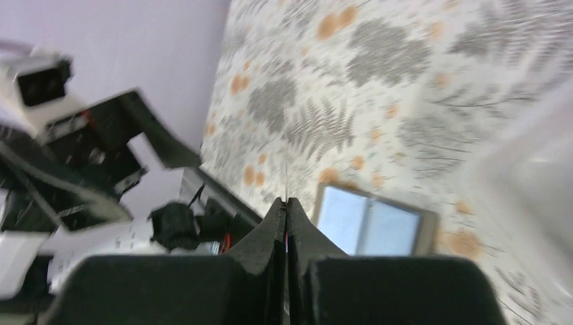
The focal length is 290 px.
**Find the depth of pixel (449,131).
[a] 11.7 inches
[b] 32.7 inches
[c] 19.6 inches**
[a]

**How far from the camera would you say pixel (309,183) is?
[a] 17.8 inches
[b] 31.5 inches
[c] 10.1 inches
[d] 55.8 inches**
[a]

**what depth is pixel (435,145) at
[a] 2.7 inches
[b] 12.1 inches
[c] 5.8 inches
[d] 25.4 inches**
[b]

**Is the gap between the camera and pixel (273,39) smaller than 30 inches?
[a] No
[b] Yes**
[b]

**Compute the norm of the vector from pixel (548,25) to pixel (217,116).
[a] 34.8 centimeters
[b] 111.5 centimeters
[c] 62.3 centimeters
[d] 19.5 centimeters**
[c]

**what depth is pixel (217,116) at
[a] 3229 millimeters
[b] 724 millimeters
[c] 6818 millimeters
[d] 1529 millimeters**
[b]

